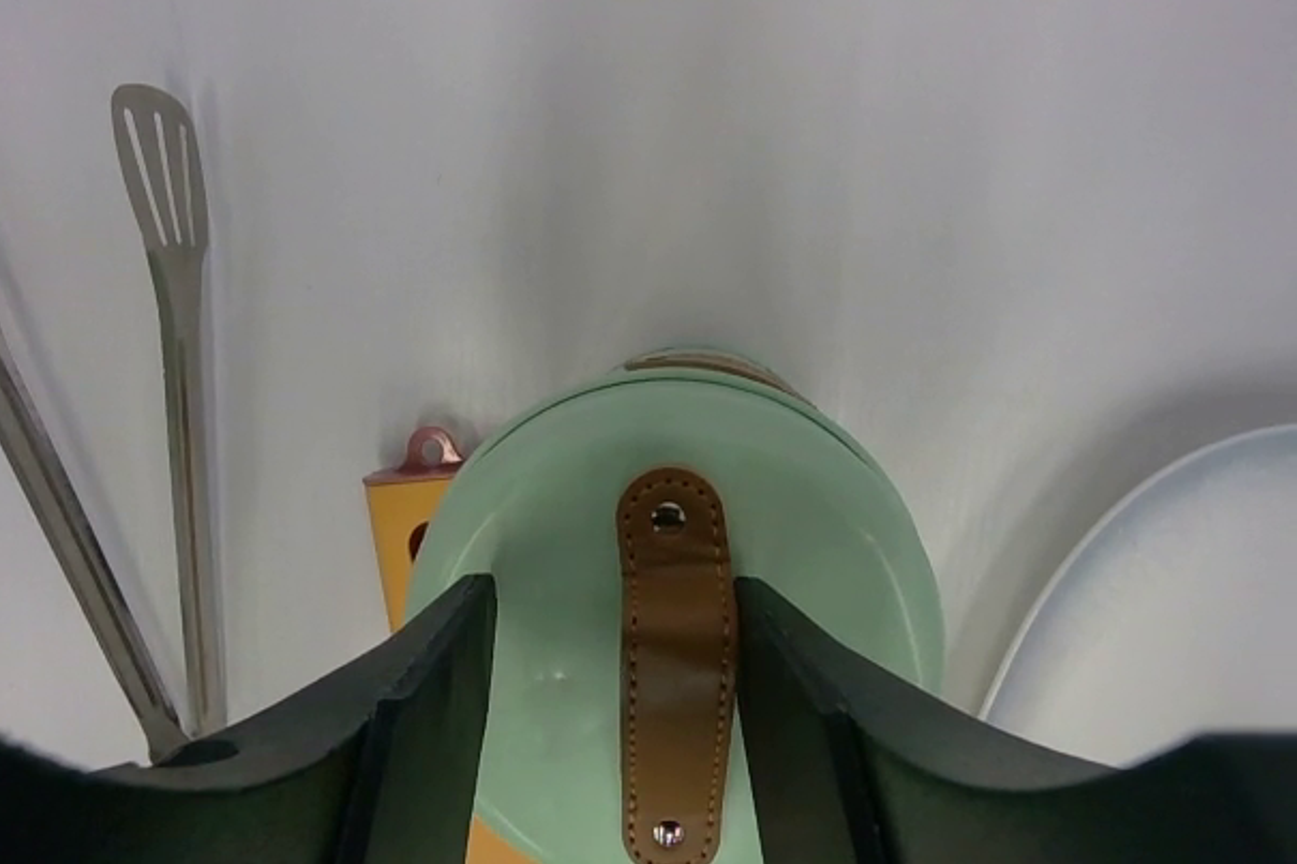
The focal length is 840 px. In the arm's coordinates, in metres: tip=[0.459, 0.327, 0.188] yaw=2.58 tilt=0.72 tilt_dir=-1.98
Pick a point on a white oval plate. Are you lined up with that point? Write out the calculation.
White oval plate: pixel (1156, 639)
Spot straight below the gripper: (611, 593)
Offset right in the image: about 0.177 m
Offset up in the image: about -0.061 m
Image right, in the arm's axes = (cos(yaw), sin(yaw)) = (cos(2.58), sin(2.58)) = (-0.846, 0.533)
Image up, in the arm's axes = (-sin(yaw), cos(yaw)) = (-0.533, -0.846)
Move = offset right * image right + offset up * image up = 0.177 * (-0.846, 0.533) + (-0.061) * (-0.533, -0.846) = (-0.117, 0.146) m
Goal = tip + move = (0.459, 0.327) + (-0.117, 0.146) = (0.342, 0.473) m
Length of the move = sqrt((-0.117)^2 + 0.146^2) = 0.187 m
Lined up (within 0.02 m)? 0.187 >= 0.02, so no
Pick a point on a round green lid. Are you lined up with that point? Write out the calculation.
Round green lid: pixel (817, 522)
Spot straight below the gripper: (611, 593)
Offset right in the image: about 0.037 m
Offset up in the image: about 0.012 m
Image right, in the arm's axes = (cos(yaw), sin(yaw)) = (cos(2.58), sin(2.58)) = (-0.846, 0.533)
Image up, in the arm's axes = (-sin(yaw), cos(yaw)) = (-0.533, -0.846)
Move = offset right * image right + offset up * image up = 0.037 * (-0.846, 0.533) + 0.012 * (-0.533, -0.846) = (-0.038, 0.010) m
Goal = tip + move = (0.459, 0.327) + (-0.038, 0.010) = (0.421, 0.337) m
Length of the move = sqrt((-0.038)^2 + 0.010^2) = 0.039 m
Lined up (within 0.02 m)? 0.039 >= 0.02, so no
